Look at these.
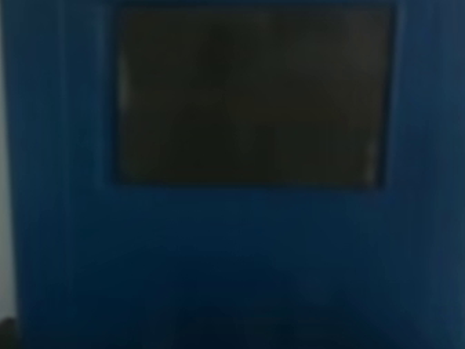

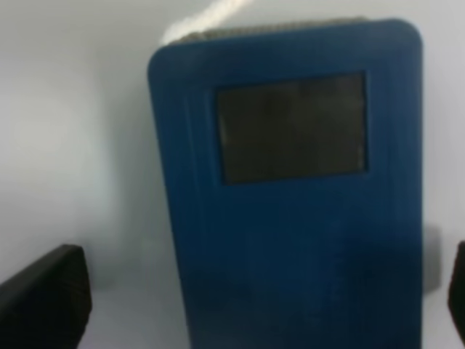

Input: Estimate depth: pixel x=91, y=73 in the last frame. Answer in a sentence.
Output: It's about 12.9 cm away.
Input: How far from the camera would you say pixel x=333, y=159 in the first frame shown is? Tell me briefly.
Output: 10.5 cm or so.
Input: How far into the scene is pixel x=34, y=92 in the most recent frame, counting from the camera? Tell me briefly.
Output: Somewhere near 13.0 cm.
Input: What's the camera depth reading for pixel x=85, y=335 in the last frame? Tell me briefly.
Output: About 14.4 cm from the camera.
